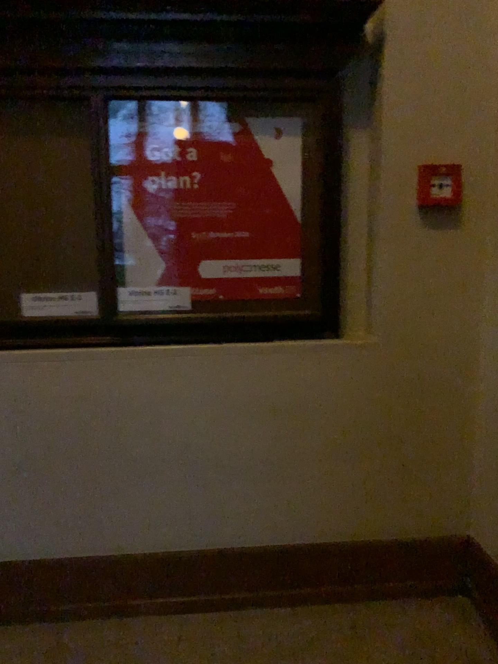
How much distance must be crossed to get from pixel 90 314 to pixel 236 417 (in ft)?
2.01

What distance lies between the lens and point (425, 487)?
79.9 inches

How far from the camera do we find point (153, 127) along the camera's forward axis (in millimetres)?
1869

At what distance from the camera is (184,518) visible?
1974mm

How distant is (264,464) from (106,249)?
94 centimetres

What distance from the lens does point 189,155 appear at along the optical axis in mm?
1896

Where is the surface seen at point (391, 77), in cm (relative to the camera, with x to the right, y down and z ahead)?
(47, -82, 181)

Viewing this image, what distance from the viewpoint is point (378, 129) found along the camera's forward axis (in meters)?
1.90

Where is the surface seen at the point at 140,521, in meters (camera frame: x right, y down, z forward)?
(-0.39, 0.70, 1.96)

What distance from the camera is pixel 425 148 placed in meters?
1.83

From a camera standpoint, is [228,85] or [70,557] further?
[70,557]

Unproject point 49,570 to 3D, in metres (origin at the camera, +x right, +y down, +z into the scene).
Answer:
(-0.71, 0.87, 1.95)

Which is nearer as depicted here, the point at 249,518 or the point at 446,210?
the point at 446,210

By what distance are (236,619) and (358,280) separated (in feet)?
4.22

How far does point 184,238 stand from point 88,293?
1.26 feet

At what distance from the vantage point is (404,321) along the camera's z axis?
1.92 m

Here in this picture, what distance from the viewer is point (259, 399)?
1924mm

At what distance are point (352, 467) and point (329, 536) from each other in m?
0.28

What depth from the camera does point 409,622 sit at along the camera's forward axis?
6.21 ft

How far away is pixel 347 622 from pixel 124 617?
2.56 ft

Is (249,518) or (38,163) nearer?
(38,163)
